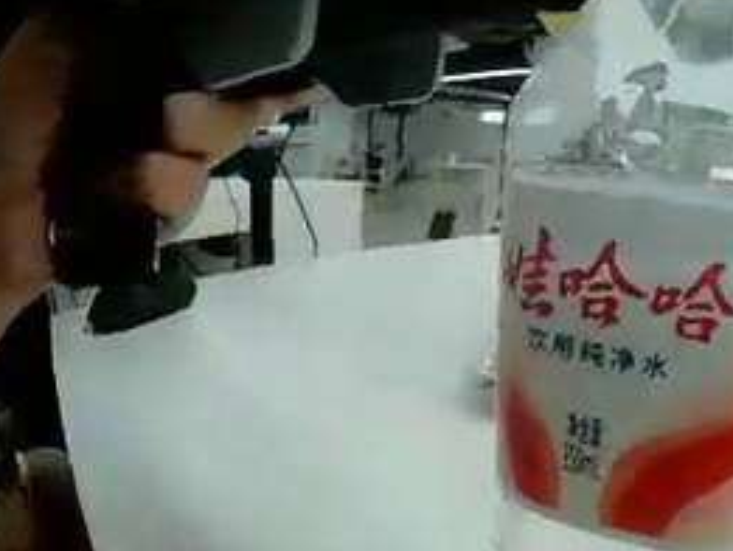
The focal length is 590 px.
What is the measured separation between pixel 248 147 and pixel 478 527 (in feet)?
1.82

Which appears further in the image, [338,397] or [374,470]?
[338,397]

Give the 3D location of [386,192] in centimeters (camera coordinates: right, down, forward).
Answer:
(13.6, -67.3, 491.4)

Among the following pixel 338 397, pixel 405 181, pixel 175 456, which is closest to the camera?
pixel 175 456

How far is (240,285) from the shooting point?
0.59 metres

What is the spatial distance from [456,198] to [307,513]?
4.39 metres

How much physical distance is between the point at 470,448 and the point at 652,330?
0.18 meters

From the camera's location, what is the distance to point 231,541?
18.9 centimetres

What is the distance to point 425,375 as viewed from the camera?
322 millimetres

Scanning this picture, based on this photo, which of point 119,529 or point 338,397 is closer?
point 119,529

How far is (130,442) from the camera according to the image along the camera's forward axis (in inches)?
10.57

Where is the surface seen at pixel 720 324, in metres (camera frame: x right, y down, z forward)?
(0.045, 0.005, 0.066)

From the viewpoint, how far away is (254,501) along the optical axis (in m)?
0.21

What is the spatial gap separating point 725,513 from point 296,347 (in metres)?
0.33

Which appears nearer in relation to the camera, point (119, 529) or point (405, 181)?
point (119, 529)

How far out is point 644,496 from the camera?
0.247ft

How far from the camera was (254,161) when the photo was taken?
0.72 metres

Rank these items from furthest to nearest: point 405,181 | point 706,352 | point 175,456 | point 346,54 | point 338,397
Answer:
point 405,181 → point 338,397 → point 175,456 → point 346,54 → point 706,352

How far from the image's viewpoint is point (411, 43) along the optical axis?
13.1 cm

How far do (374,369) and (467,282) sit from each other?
23.1 centimetres

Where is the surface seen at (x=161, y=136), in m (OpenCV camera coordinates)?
(-0.056, -0.037, 0.147)

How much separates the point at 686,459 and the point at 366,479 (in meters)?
0.17

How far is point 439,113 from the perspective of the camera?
4886 mm
